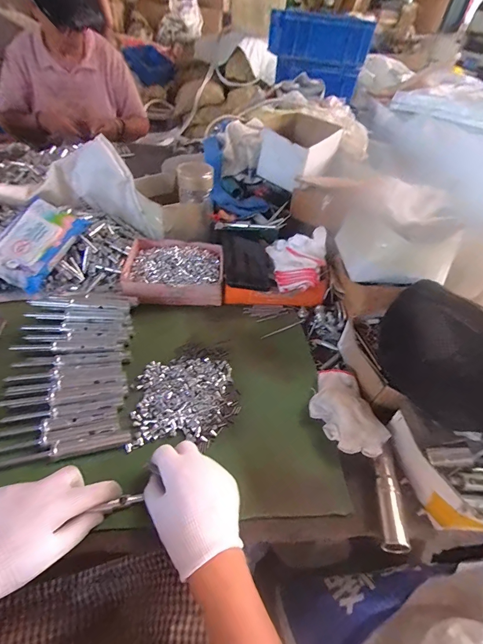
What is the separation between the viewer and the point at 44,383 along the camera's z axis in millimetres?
447

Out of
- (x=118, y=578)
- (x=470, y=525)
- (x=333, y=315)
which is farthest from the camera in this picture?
(x=333, y=315)

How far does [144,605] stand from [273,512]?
0.217 m

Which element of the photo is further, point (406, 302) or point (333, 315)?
point (333, 315)

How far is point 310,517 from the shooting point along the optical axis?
1.224 feet

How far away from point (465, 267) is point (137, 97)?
1394 millimetres

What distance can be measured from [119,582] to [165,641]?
10.3 centimetres

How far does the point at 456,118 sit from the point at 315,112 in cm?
67.7

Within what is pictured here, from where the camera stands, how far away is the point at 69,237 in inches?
24.88

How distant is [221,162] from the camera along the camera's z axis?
778 mm

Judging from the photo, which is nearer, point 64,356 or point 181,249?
point 64,356

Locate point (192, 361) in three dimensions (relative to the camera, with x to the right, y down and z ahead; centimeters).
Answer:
(-7.4, 6.1, 51.0)

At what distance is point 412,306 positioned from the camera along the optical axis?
46.3 centimetres

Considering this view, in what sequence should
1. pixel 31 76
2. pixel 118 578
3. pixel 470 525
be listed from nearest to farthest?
1. pixel 470 525
2. pixel 118 578
3. pixel 31 76

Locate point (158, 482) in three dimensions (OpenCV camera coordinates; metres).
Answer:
(-0.090, 0.173, 0.360)

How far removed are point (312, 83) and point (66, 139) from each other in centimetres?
86.5

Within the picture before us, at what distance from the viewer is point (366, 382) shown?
0.453 meters

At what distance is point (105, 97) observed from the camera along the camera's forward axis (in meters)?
1.429

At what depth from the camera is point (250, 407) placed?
18.40 inches

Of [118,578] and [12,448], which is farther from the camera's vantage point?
[118,578]

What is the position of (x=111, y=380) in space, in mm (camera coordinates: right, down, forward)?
(-176, 79, 454)

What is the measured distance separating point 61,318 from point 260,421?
349 mm

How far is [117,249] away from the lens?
680 mm
